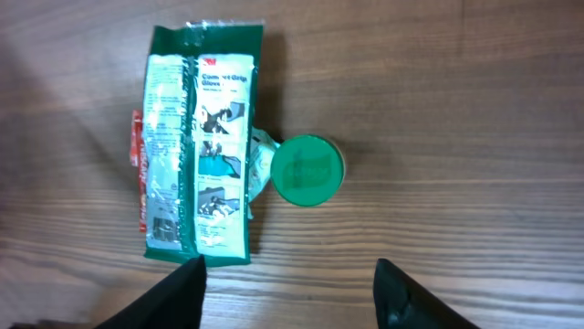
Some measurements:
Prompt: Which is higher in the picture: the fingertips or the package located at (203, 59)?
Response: The package located at (203, 59)

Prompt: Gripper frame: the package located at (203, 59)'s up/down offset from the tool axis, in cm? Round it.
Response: 4 centimetres up

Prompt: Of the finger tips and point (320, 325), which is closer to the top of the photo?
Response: The finger tips

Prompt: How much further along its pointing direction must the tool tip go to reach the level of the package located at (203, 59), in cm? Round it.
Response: Approximately 27 centimetres

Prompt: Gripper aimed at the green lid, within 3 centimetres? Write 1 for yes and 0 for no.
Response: 0

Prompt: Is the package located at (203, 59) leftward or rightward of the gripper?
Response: Left

